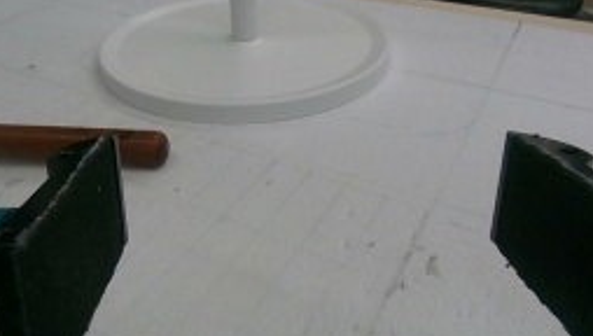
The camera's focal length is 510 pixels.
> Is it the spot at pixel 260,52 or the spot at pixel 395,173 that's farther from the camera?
the spot at pixel 260,52
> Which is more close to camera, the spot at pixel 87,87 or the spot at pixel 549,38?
the spot at pixel 87,87
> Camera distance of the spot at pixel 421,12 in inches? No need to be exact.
17 inches
